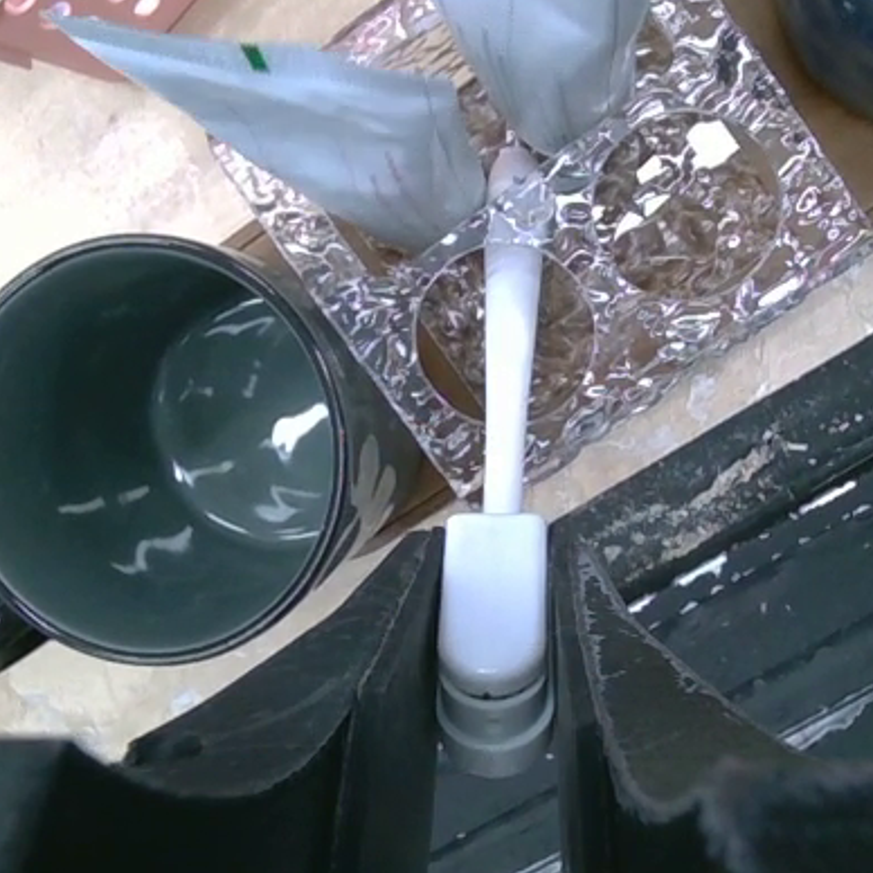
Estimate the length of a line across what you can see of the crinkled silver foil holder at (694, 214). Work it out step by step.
Real size ≈ 9.9 cm
Edges: (335, 322), (743, 39)
Size in pixels = √((743 - 335)² + (322 - 39)²) = 497 px
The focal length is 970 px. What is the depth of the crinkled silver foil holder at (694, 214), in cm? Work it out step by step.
Depth = focal length · real size / size in pixels = 970 · 9.9 / 497 = 19.3 cm
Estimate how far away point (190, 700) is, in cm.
33.0
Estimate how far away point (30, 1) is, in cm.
24.1
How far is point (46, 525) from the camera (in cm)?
22.3
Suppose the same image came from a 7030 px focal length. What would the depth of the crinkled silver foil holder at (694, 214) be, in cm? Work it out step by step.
Depth = focal length · real size / size in pixels = 7030 · 9.9 / 497 = 140.0 cm
